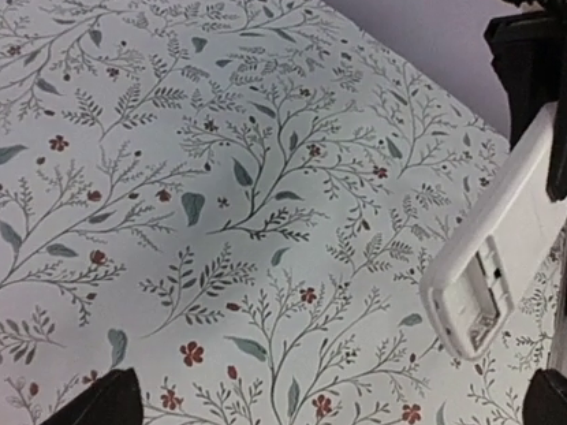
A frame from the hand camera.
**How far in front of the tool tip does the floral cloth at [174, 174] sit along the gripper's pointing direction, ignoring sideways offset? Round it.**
approx. 27 cm

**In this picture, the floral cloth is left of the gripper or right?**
left

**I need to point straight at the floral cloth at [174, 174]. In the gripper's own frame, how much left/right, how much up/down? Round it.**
left 13 cm; down 8 cm

